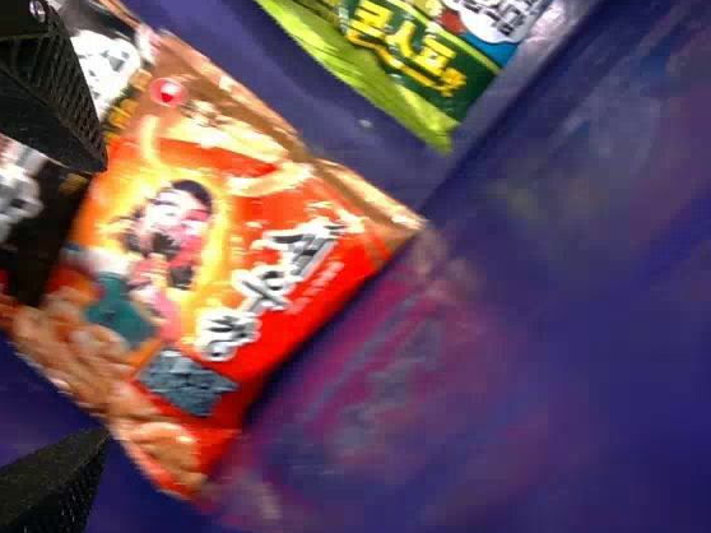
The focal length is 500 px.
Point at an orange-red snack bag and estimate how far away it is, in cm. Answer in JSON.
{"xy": [219, 242], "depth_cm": 26.9}
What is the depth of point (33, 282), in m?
0.290
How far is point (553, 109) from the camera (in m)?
0.249
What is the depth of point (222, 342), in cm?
27.8
